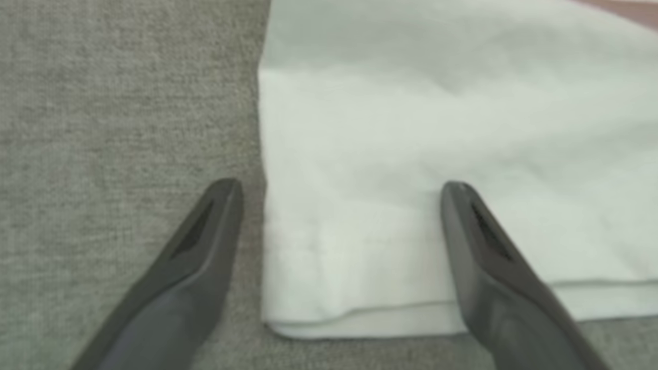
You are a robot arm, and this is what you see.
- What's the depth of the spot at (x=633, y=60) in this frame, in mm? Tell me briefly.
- In this image, the depth of the spot at (x=633, y=60) is roughly 122mm.
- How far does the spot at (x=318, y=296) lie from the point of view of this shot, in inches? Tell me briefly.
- The camera sees the spot at (x=318, y=296) at a depth of 3.5in.
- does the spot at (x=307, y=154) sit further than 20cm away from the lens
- Nope
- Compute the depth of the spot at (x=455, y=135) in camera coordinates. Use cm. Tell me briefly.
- The spot at (x=455, y=135) lies at roughly 10.9cm from the camera.
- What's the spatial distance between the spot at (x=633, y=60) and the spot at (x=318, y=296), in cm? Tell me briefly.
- The spot at (x=318, y=296) lies at a distance from the spot at (x=633, y=60) of about 10.1cm.
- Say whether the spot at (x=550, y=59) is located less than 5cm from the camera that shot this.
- Nope
